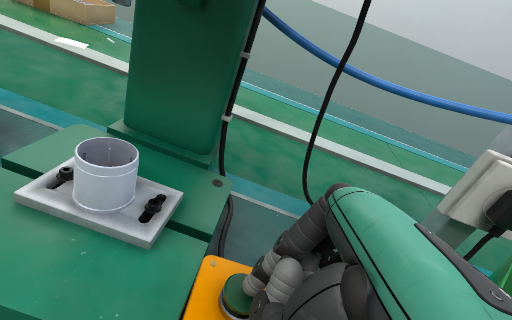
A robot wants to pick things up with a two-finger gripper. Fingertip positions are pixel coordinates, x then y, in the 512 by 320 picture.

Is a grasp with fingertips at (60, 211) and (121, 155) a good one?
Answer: Yes

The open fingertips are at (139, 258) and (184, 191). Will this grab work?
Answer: No

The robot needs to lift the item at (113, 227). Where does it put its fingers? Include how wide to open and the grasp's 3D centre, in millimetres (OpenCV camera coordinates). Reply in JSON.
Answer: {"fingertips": [[40, 174], [163, 178]], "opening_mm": 90, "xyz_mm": [-124, 14, 223]}

